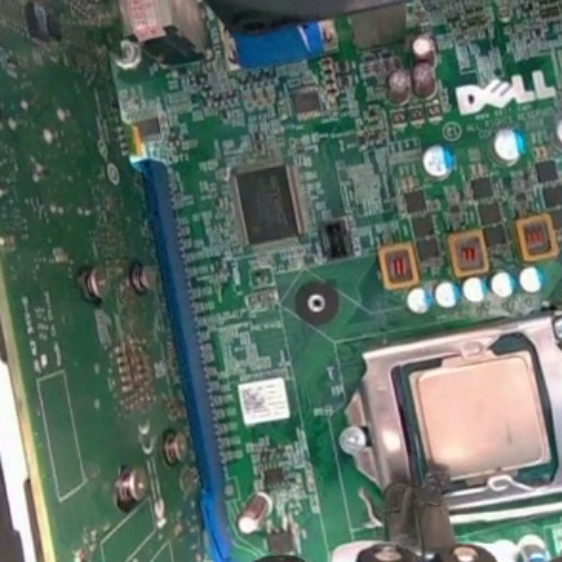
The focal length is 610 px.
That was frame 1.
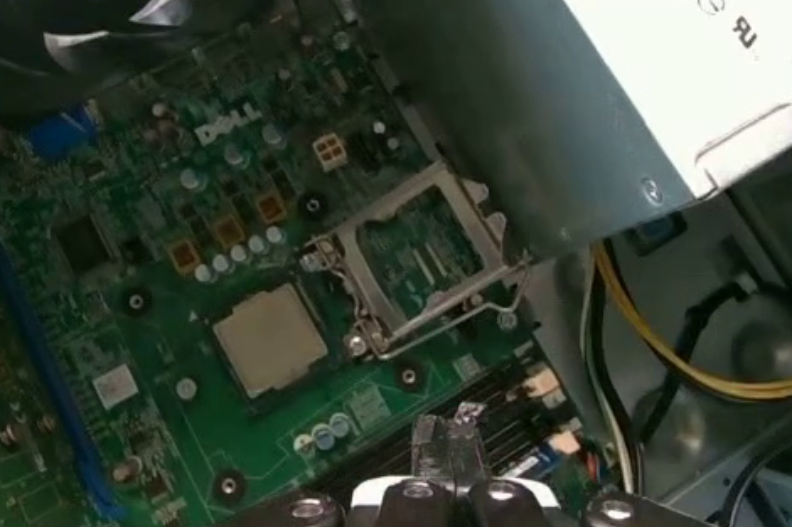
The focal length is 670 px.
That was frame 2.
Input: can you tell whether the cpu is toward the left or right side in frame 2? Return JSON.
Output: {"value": "left"}
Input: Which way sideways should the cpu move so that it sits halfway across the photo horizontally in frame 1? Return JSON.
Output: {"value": "left"}
